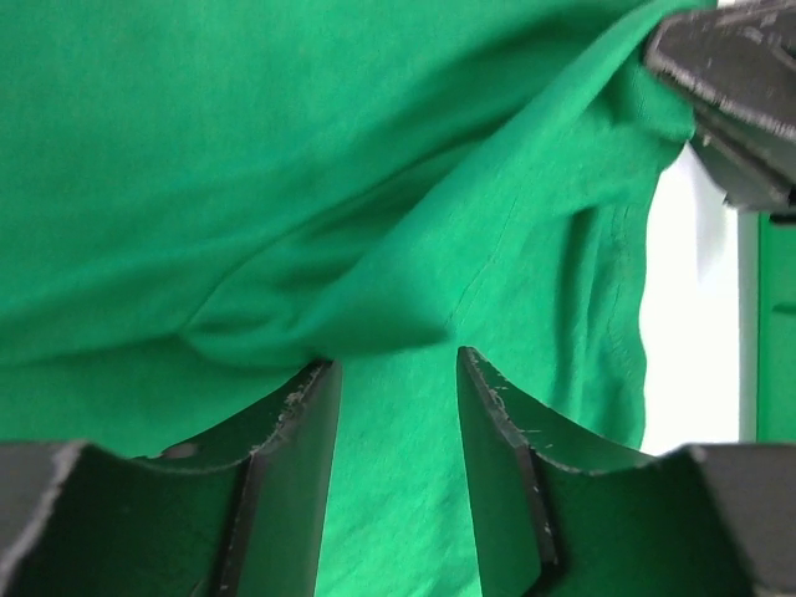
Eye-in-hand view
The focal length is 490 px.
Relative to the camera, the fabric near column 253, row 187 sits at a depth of 13 cm.
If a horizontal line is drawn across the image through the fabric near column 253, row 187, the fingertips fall below it.
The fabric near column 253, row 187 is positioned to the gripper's left.
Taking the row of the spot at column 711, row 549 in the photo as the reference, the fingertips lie above it.
